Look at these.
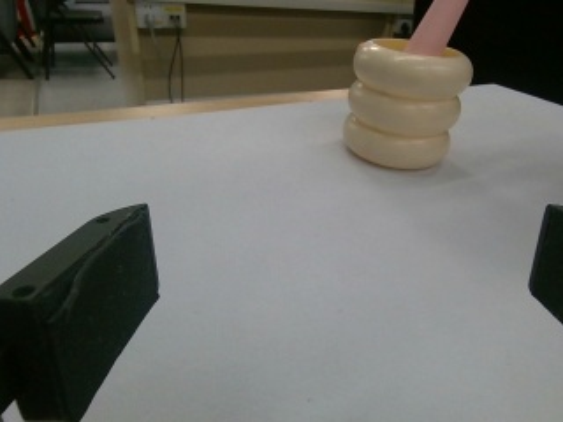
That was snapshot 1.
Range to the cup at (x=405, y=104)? Approximately 31.2 cm.
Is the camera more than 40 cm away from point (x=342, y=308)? no
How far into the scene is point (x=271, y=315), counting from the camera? I'd estimate 19.8 cm.
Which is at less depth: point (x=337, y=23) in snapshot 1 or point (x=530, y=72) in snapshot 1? The closer one is point (x=530, y=72) in snapshot 1.
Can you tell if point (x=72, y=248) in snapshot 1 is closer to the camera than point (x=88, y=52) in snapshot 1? yes
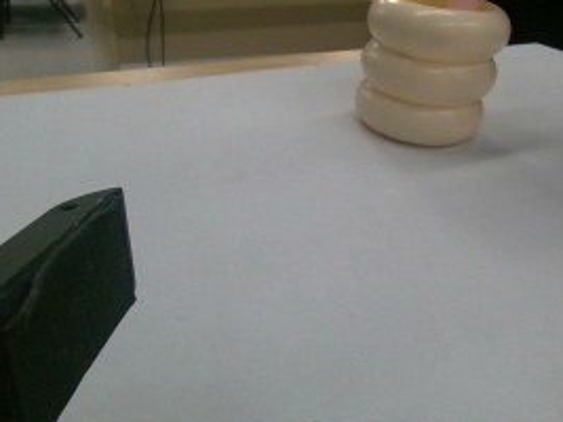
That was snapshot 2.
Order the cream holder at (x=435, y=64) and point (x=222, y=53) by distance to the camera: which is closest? the cream holder at (x=435, y=64)
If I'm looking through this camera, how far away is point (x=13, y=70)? 236.2 cm.
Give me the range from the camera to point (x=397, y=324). Estimated at 20.1 cm.
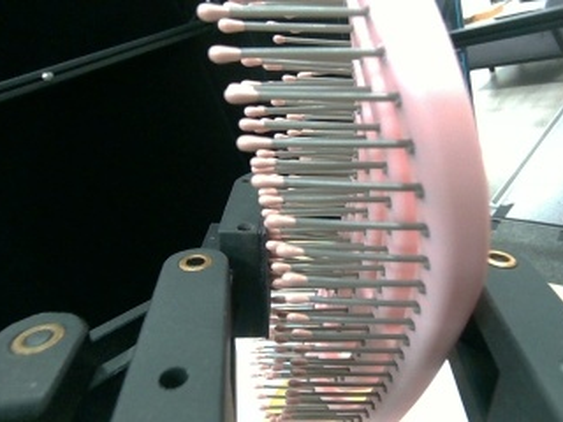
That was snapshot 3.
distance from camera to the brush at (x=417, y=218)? I'd estimate 6.3 cm.
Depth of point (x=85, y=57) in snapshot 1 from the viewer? Maybe 332.1 cm.
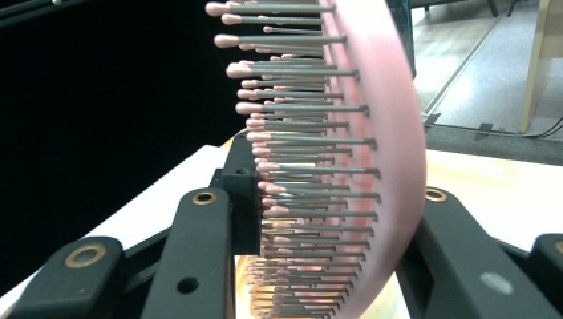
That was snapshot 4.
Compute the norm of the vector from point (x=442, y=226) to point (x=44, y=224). Best guess: 120.7 cm.
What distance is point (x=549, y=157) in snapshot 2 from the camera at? 34.5 cm, roughly.
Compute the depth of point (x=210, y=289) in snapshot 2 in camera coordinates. Close to 21.3 cm.
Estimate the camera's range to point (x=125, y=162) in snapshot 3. The depth is 108.0 cm.
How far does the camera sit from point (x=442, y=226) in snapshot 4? Maybe 6.6 cm.
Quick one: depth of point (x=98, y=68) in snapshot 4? Roughly 91.7 cm from the viewpoint.
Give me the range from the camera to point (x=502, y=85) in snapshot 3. Around 305.9 cm.
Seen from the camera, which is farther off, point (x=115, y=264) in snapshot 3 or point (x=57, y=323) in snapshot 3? Point (x=115, y=264) in snapshot 3.
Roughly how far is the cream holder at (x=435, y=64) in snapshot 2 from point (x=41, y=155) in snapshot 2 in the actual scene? roughly 27.0 cm
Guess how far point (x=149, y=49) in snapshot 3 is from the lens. 105.1 cm or so.
